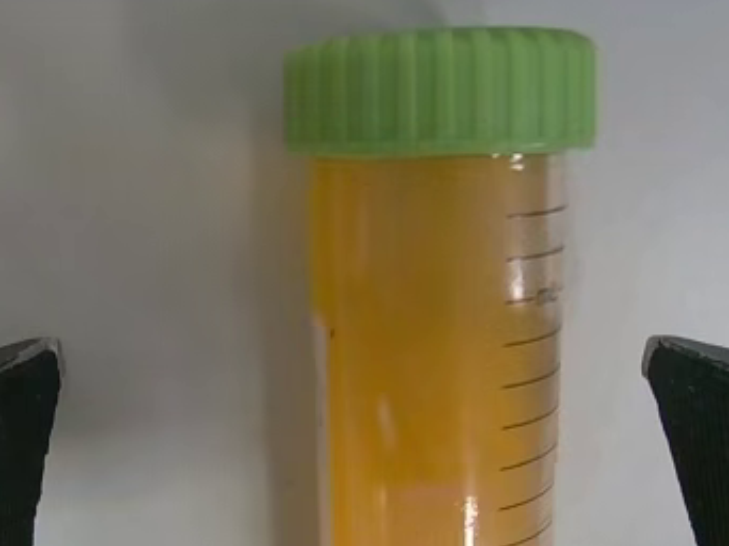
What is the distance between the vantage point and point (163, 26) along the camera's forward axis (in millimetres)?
102

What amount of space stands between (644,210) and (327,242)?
0.05 m

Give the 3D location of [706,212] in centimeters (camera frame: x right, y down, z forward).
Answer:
(4.9, -0.9, 12.7)

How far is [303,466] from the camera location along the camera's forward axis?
0.12m

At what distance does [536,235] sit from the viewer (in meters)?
0.10

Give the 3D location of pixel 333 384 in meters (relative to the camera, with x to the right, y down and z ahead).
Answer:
(-0.004, 0.014, 0.101)

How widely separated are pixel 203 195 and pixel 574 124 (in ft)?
0.15

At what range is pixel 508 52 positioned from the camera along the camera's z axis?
87 millimetres

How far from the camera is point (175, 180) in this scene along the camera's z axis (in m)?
0.10

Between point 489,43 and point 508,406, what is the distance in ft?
0.13

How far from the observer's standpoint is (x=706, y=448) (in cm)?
9.2

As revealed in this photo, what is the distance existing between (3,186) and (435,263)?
5.3cm

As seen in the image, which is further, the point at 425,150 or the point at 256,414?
the point at 256,414

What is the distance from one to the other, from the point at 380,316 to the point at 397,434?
14 millimetres

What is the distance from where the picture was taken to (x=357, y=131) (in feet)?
0.29

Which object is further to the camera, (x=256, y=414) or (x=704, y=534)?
(x=256, y=414)

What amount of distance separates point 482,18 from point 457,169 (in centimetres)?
3.2

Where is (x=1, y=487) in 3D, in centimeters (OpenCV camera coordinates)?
(-3.6, 2.1, 7.9)

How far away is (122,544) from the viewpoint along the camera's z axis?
109mm

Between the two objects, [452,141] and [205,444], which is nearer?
[452,141]

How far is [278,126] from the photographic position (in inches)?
4.23
